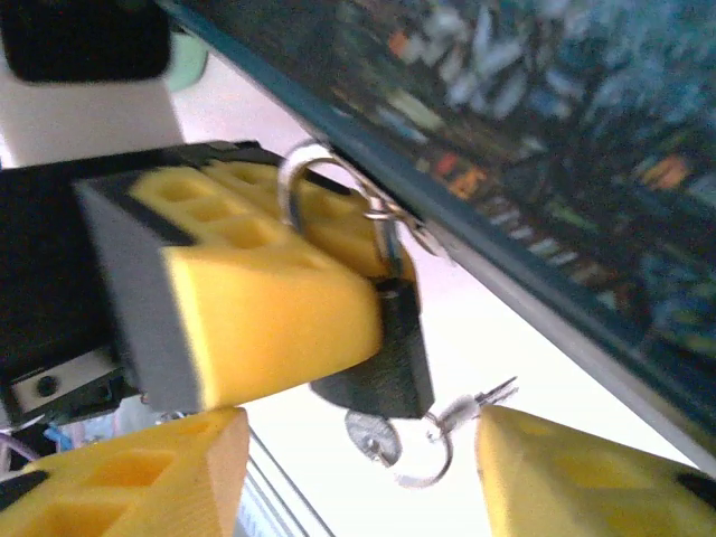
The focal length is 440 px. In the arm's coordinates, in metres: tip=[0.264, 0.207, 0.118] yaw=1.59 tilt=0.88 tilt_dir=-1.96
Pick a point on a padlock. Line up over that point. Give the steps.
Padlock: pixel (387, 360)
Spot straight below the gripper: (368, 422)
Error right in the picture ≈ 0.006 m
Error up in the picture ≈ 0.016 m
Picture right, in the arm's axes = (cos(yaw), sin(yaw)) = (cos(1.59), sin(1.59)) = (-0.019, 1.000)
Picture up, in the arm's axes = (-sin(yaw), cos(yaw)) = (-1.000, -0.019)
Move = error right × picture right + error up × picture up = 0.006 × (-0.019, 1.000) + 0.016 × (-1.000, -0.019) = (-0.016, 0.006) m
Target = tip + move = (0.264, 0.207) + (-0.016, 0.006) = (0.248, 0.213) m
Length of the move = √((-0.016)² + 0.006²) = 0.017 m
Lined up already (within 0.02 m)? 0.017 < 0.02, so yes
